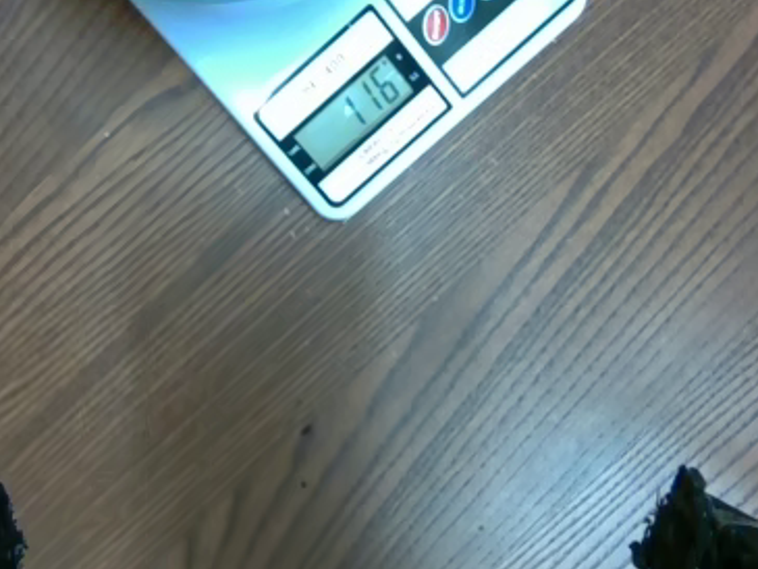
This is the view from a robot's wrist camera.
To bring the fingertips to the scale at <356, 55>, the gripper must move 0 inches right, 1 inch up and 9 inches forward.
